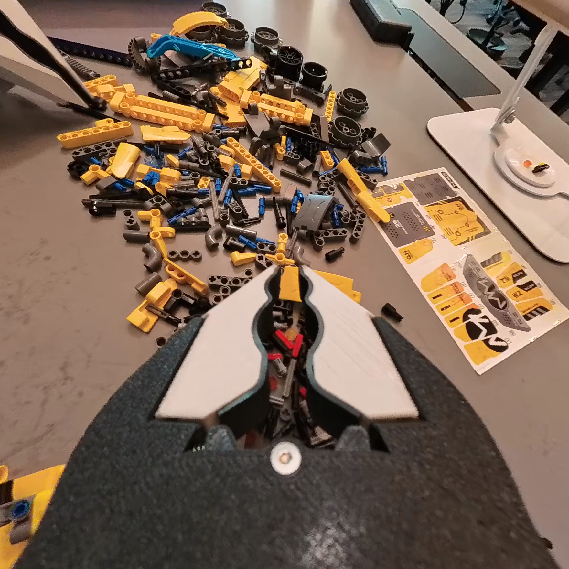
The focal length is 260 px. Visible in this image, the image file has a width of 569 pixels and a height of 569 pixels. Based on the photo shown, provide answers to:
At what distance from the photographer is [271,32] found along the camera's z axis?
1.133 ft

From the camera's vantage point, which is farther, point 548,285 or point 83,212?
point 548,285

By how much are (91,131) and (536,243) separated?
0.426 m

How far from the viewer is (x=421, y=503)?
4.4 cm

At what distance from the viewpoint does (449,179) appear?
28.8 centimetres

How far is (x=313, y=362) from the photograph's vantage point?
0.077m

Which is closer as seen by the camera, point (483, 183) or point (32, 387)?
point (32, 387)

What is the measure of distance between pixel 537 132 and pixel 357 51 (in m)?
0.281

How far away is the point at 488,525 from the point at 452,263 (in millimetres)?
233

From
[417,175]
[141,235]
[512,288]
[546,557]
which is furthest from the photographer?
[417,175]

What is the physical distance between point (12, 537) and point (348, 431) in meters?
0.145

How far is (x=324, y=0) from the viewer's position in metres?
0.450

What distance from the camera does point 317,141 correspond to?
0.268 m

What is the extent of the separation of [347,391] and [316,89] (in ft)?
1.171

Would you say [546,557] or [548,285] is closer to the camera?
[546,557]

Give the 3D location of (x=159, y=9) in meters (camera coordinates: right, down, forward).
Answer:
(-0.157, -0.347, 0.350)

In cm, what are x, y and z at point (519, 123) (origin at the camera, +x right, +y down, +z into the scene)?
(32.6, -22.2, 35.9)

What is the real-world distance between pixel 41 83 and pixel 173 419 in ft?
0.923

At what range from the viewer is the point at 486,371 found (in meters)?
0.189

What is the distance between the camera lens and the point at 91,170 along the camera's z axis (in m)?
0.210

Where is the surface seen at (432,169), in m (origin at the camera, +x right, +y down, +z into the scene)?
(0.167, -0.127, 0.291)

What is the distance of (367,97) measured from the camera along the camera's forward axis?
0.336 meters

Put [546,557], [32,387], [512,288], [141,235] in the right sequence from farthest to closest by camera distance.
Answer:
[512,288] > [141,235] > [32,387] > [546,557]
